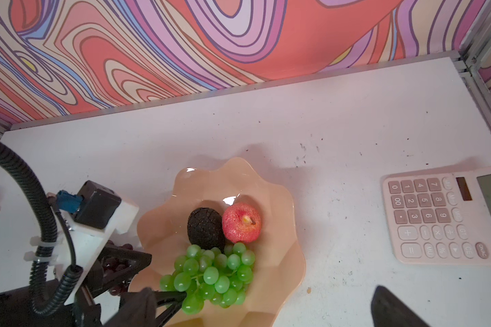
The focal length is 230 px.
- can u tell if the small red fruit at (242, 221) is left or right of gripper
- For the small red fruit at (242, 221), it's left.
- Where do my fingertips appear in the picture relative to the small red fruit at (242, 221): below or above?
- In the picture, the fingertips are below the small red fruit at (242, 221).
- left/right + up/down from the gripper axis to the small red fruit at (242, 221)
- Shift 3.4cm left and 13.0cm down.
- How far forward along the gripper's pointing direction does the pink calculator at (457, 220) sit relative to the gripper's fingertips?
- 20.0cm ahead.
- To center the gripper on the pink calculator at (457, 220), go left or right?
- For the pink calculator at (457, 220), it's right.
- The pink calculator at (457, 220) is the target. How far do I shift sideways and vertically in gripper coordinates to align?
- Move 27.3cm right and 11.6cm down.
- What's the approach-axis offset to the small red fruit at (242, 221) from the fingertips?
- Estimated 21.1cm.
